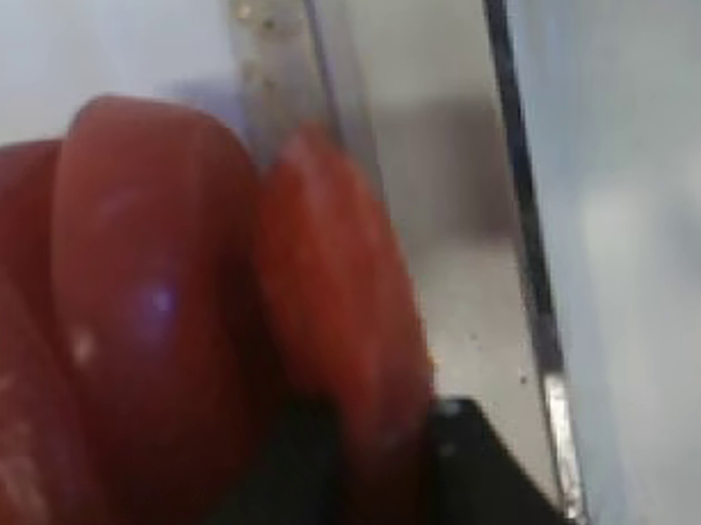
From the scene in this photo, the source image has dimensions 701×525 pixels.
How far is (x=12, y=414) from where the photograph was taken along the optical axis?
115 millimetres

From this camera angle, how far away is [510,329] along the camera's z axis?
171mm

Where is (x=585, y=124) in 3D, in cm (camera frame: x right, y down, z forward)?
(3.4, -2.0, 15.9)

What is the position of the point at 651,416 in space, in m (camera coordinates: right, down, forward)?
(0.047, 0.024, 0.173)

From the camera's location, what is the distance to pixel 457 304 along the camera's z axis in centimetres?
17.0

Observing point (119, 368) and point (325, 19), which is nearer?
point (119, 368)

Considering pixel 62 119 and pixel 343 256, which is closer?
pixel 343 256

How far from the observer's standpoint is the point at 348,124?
0.162 metres

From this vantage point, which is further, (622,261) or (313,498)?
(622,261)

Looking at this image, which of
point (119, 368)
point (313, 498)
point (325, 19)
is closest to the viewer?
point (313, 498)

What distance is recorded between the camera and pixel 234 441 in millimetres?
124

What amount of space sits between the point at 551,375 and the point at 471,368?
0.040ft

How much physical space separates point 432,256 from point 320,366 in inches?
2.31

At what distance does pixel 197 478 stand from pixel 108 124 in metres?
0.043

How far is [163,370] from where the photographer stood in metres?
0.120

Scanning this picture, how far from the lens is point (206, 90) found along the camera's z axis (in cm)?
16.1

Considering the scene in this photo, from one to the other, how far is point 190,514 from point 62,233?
0.033m

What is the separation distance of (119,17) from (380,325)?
0.073m

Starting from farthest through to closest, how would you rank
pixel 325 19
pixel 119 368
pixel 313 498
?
pixel 325 19, pixel 119 368, pixel 313 498

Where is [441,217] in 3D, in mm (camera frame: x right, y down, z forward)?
(14, -7, 166)

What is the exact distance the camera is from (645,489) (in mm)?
177

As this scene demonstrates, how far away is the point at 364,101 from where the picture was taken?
160 mm
